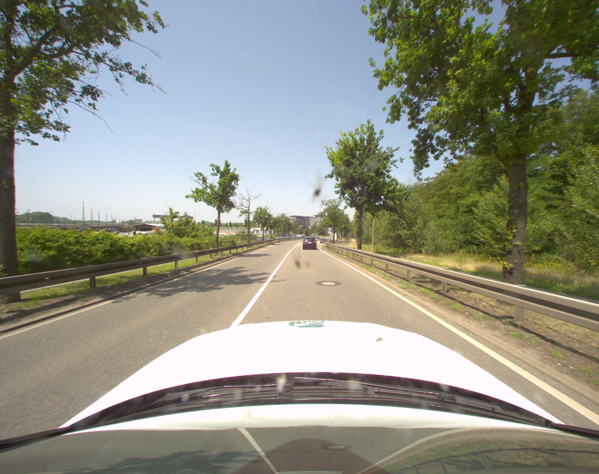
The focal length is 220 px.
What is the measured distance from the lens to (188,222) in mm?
23305

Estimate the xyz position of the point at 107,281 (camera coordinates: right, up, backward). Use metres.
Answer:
(-6.27, -1.43, -7.14)

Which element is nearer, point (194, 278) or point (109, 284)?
point (109, 284)

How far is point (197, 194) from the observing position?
15264 mm

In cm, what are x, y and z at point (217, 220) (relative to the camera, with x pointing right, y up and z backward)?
(-625, 111, -1625)

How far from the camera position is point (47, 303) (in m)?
4.81

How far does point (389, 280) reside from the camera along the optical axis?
7534 millimetres

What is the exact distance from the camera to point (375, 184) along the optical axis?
49.0 feet

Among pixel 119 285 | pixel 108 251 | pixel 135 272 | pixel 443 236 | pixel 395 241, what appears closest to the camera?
pixel 119 285

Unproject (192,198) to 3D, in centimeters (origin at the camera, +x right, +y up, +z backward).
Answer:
(-744, 243, -1496)

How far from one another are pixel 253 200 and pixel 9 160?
78.0 feet

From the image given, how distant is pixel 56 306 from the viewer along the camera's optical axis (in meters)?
4.63

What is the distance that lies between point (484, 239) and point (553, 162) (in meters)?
7.28

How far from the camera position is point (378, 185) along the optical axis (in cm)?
1543

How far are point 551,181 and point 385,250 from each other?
13.0m

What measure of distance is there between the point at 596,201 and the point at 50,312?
17.4 meters

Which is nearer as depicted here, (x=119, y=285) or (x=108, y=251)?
(x=119, y=285)

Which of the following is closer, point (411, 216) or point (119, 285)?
point (119, 285)

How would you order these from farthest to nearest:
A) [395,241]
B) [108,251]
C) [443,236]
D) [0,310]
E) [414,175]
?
[395,241] → [443,236] → [108,251] → [414,175] → [0,310]

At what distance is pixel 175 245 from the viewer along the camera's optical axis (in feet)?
55.4

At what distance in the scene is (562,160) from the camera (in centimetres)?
1477

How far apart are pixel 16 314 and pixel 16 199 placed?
8.37ft

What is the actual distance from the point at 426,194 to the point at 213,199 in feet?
106
